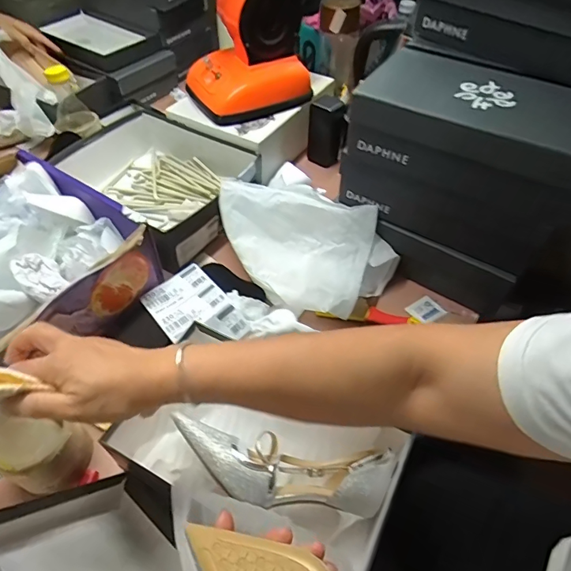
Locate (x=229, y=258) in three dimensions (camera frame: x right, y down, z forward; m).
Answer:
(-0.093, -0.045, 0.732)

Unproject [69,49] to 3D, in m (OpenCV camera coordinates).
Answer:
(-0.491, -0.537, 0.993)

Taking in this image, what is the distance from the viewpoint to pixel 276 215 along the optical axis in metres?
0.682

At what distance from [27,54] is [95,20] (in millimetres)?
218

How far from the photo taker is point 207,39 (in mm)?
1153

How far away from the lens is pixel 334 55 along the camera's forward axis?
952 mm

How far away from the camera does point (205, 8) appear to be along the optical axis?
3.566ft

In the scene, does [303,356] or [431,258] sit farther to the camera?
[431,258]

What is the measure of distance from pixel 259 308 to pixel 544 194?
39.5 centimetres

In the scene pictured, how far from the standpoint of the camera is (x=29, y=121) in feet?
2.907

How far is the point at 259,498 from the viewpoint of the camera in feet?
1.467

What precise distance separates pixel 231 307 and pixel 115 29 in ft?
2.876

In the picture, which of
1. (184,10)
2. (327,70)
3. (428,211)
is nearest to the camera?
(428,211)

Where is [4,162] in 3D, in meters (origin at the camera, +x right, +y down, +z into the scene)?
(-0.443, -0.193, 0.688)

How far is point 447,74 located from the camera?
63.6 cm

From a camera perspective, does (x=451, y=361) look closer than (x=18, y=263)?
Yes

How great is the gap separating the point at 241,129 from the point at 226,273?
291 mm

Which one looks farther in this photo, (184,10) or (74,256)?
(184,10)

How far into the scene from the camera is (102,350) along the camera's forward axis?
0.359m

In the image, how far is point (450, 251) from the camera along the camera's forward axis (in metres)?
0.635

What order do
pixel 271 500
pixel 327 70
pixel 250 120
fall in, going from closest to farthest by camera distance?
1. pixel 271 500
2. pixel 250 120
3. pixel 327 70

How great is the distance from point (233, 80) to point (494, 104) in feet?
1.501

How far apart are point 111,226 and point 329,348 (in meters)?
0.440
